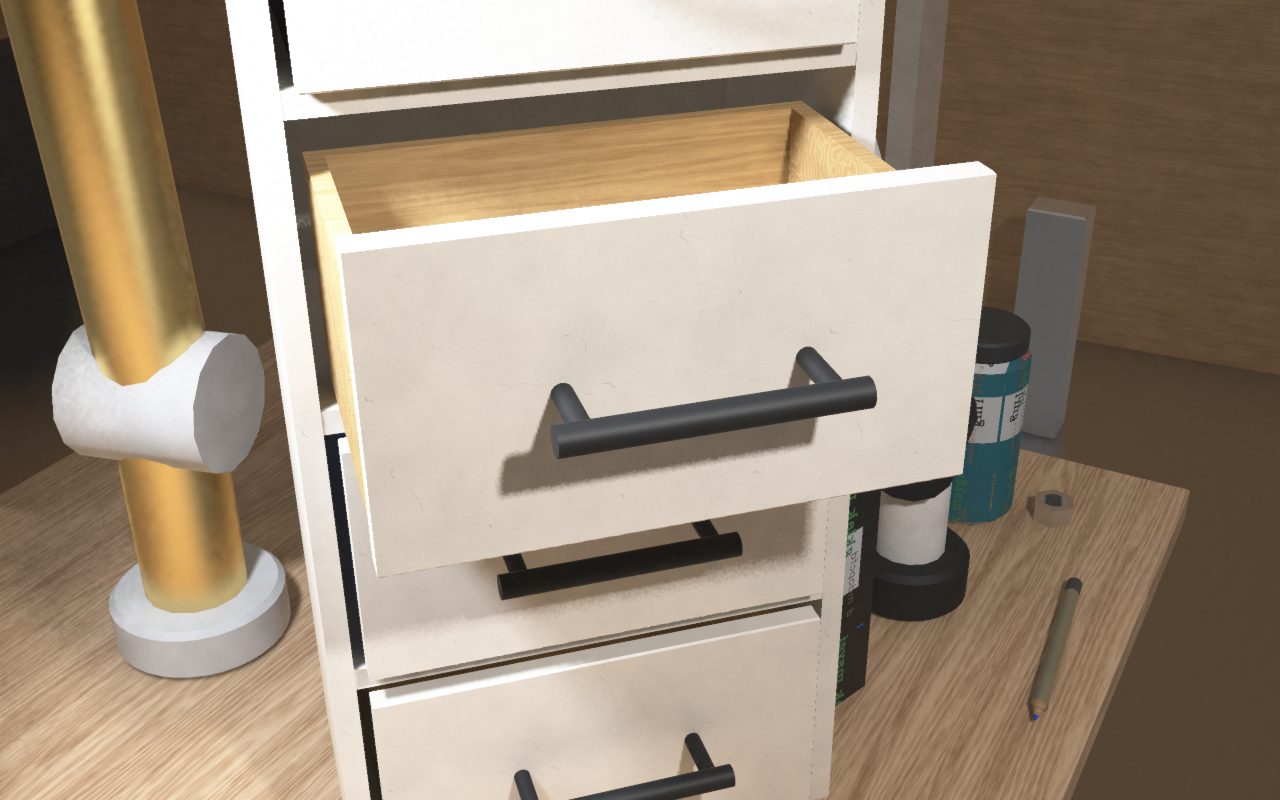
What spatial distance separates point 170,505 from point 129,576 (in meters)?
0.10

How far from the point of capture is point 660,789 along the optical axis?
2.260 feet

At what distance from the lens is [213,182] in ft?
13.99

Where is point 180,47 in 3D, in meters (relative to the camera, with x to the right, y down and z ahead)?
(-1.286, -0.987, 4.092)

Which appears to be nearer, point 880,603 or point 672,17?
point 672,17

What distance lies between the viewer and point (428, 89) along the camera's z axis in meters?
0.55

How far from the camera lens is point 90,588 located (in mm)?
965

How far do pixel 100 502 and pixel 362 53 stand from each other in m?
0.64

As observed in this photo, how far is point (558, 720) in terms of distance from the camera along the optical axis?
69.5 centimetres

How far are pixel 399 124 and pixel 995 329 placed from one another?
45.0 cm

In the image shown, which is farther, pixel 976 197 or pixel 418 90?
pixel 418 90

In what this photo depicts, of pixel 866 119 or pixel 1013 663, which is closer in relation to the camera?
pixel 866 119

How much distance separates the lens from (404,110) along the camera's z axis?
2.310ft

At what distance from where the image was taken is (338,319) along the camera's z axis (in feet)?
1.70

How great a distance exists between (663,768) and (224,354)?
1.103 feet

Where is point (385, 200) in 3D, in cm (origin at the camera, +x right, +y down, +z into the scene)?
(-10.3, -8.1, 59.4)

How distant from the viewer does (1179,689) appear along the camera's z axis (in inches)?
90.08
